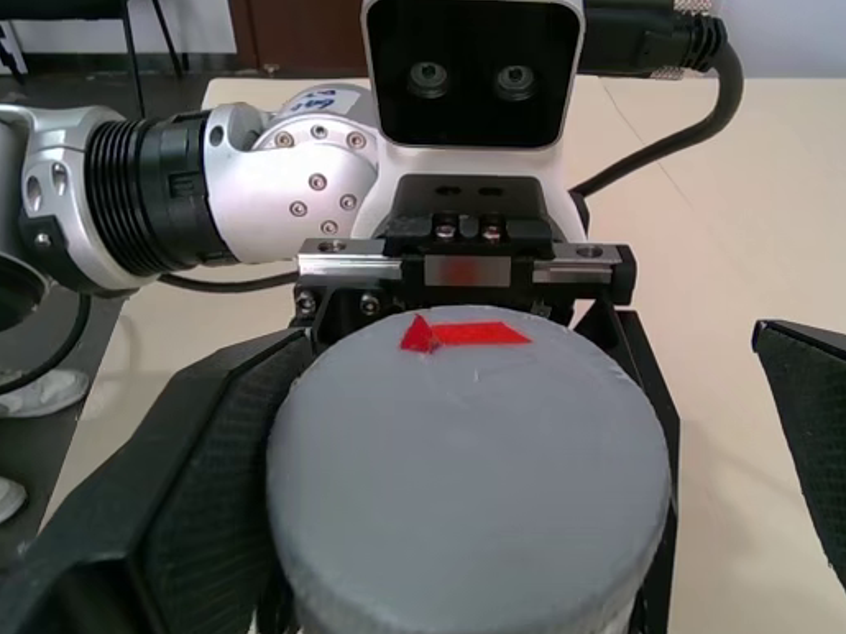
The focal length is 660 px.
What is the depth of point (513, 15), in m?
0.113
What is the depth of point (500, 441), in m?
0.077
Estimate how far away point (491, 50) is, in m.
0.121
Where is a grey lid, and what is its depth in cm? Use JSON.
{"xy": [470, 495], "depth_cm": 7.1}
